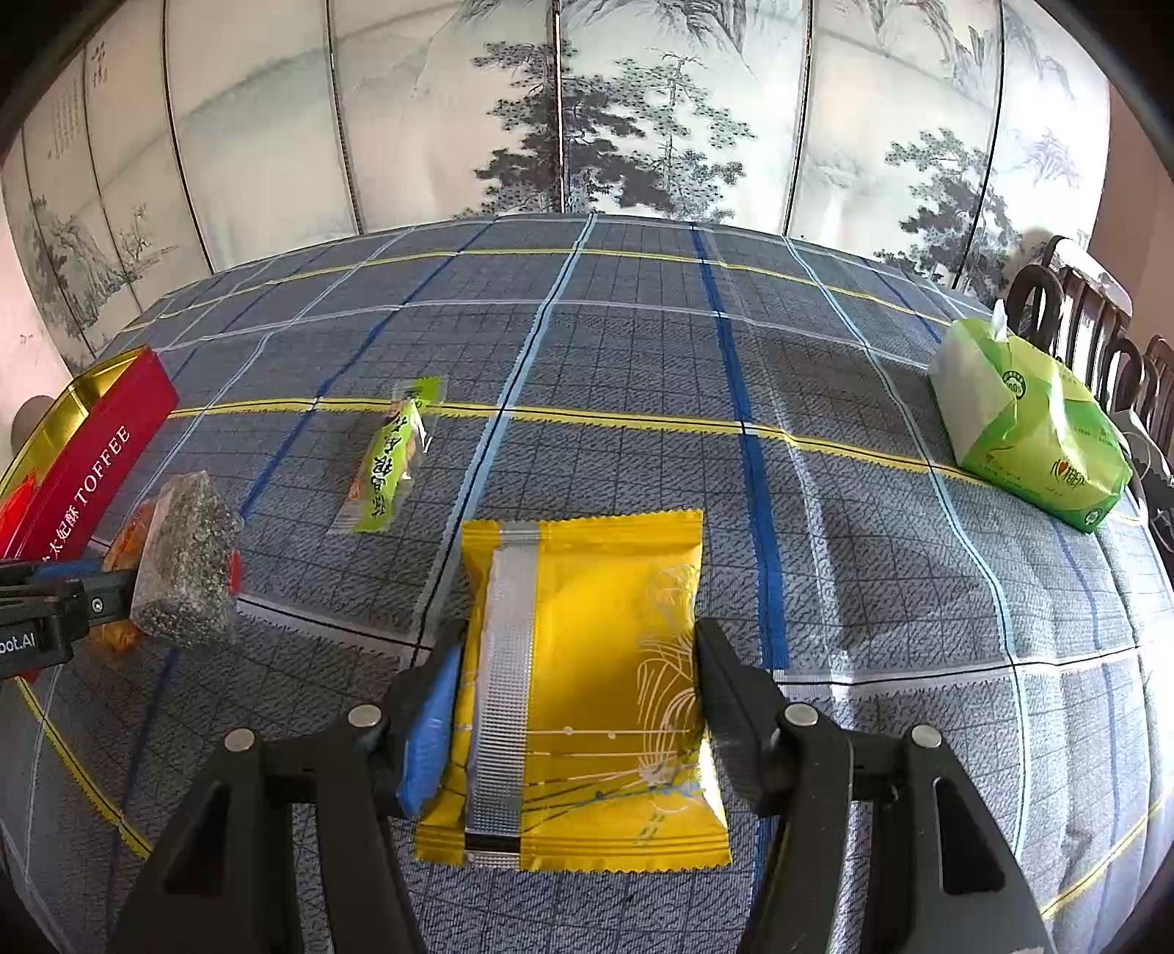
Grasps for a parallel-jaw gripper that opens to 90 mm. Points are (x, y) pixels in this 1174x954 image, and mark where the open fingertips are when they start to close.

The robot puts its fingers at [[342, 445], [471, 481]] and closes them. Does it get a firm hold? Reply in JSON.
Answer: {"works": true}

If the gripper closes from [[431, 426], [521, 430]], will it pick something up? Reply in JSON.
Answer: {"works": false, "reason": "finger_hits_object"}

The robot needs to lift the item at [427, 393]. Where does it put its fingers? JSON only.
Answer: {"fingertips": [[362, 450], [445, 455]]}

